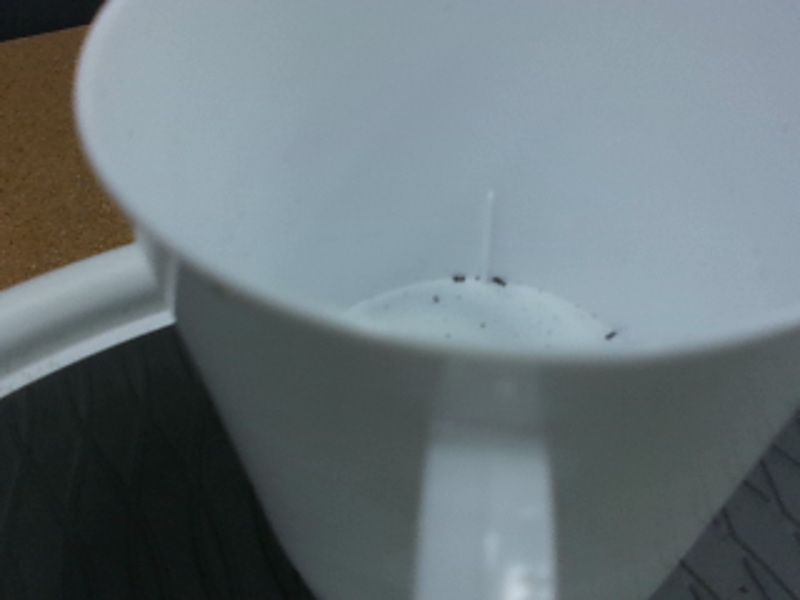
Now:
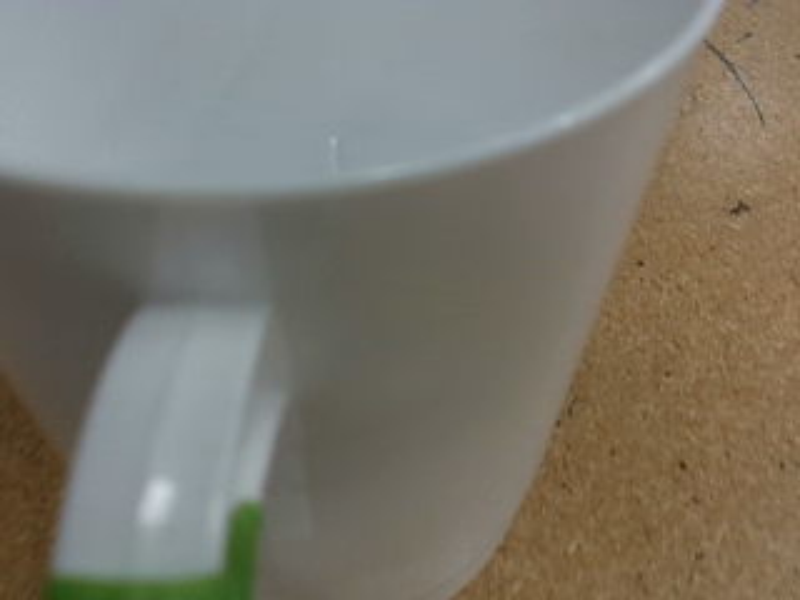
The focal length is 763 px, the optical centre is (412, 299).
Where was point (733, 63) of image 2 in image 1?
out of view
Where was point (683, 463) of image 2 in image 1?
out of view
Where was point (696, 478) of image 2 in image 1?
out of view
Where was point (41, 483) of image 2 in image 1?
hidden
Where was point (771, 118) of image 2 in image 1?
out of view
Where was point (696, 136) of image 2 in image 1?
out of view
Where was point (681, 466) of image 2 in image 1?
out of view
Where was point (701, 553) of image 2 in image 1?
out of view
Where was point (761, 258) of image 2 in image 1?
out of view
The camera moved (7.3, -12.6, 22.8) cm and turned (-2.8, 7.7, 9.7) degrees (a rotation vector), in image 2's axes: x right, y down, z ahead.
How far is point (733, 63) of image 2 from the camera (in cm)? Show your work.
In image 1: out of view, so can't triangulate
Depth by eye ≈ 33.5 cm
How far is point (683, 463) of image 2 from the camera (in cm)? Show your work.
In image 1: out of view, so can't triangulate
Depth by eye ≈ 21.2 cm
